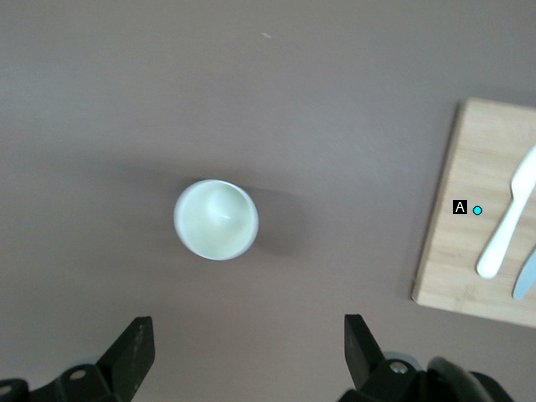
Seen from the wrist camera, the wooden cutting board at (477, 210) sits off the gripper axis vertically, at 28 mm up.
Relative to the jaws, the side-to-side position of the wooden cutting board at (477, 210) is 243 mm to the right.
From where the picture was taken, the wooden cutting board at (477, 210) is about 356 mm away.
